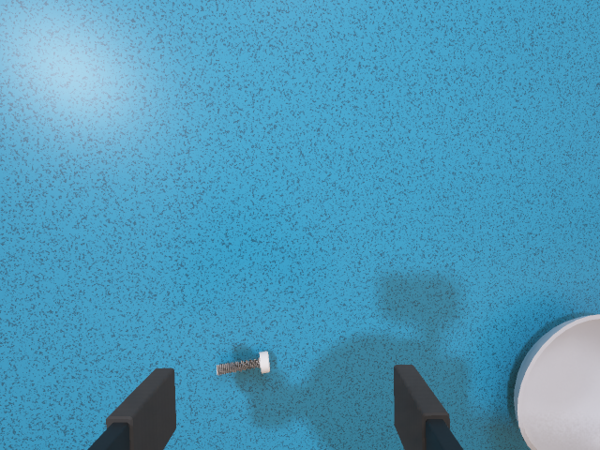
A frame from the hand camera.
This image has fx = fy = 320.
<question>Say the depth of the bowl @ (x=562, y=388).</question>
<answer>22.9 cm</answer>
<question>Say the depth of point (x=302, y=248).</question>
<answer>18.5 cm</answer>
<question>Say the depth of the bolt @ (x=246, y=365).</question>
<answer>18.0 cm</answer>
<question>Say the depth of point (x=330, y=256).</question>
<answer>18.8 cm</answer>
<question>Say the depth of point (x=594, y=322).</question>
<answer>21.5 cm</answer>
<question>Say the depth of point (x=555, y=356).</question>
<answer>22.4 cm</answer>
